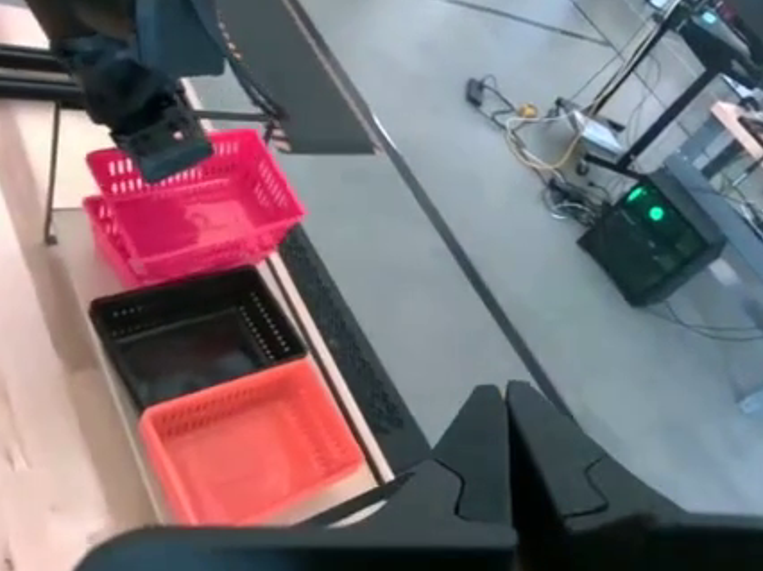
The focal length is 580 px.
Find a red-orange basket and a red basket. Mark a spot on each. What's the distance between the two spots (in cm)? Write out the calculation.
Red-orange basket: at (248, 443), depth ≈ 52.6 cm
Red basket: at (205, 221), depth ≈ 61.7 cm
Offset in the image plane ≈ 23.0 cm
Depth offset = 61.7 - 52.6 = 9.1 cm
Distance = √(offset in the image plane² + depth offset²) = √(23.0² + 9.1²) = 24.7 cm
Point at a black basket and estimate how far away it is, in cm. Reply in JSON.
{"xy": [192, 332], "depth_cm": 56.9}
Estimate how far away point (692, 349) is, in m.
2.945
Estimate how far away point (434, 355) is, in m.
1.993
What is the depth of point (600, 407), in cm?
229.8
